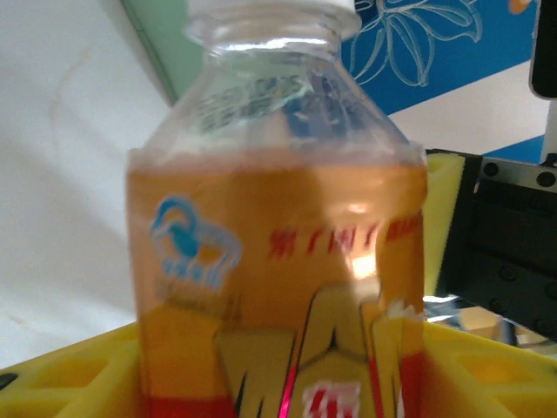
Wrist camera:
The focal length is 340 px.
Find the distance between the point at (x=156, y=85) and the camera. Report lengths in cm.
Approx. 51.3 cm.

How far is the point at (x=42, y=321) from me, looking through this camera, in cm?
Approx. 27.6 cm.

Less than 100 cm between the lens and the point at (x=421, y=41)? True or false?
True.

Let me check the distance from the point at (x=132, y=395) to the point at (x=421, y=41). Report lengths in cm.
Approx. 62.6 cm.

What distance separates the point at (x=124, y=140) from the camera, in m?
Approx. 0.420 m.

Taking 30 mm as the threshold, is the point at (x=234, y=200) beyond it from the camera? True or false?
True.

